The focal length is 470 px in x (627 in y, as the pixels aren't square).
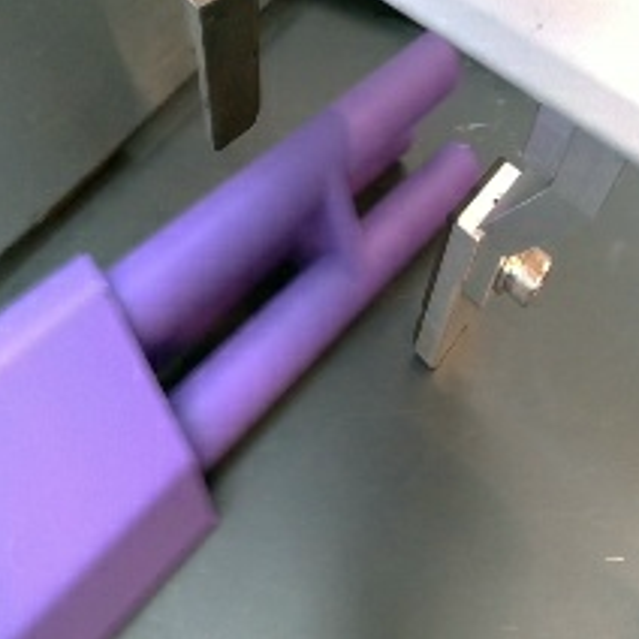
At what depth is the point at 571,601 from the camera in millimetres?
103

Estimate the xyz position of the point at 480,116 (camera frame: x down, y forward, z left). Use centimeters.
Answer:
(-5.8, 18.3, -6.2)

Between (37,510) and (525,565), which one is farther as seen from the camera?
(525,565)

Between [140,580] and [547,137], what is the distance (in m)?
0.109

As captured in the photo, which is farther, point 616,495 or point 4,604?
point 616,495

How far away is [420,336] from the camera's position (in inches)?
5.02

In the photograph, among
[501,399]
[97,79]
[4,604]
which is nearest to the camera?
[4,604]

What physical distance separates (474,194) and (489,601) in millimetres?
67

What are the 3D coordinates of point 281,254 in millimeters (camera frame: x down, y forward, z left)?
(-13, 125, 10)

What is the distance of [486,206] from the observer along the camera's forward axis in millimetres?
108

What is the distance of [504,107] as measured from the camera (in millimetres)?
184

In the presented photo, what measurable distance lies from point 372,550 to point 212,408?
0.145ft

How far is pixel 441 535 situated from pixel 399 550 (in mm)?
10

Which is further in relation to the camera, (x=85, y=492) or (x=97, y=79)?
(x=97, y=79)

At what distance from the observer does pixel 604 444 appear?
11.9 centimetres

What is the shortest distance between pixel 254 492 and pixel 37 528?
49 mm

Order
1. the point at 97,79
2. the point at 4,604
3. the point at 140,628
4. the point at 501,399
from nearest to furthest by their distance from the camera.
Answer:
1. the point at 4,604
2. the point at 140,628
3. the point at 501,399
4. the point at 97,79

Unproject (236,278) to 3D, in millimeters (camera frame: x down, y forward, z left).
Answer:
(-7, 111, 20)

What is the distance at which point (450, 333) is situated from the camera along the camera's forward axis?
127 millimetres

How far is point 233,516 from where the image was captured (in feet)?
0.375

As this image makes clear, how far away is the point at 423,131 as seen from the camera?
180 mm

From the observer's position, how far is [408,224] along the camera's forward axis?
0.436 ft
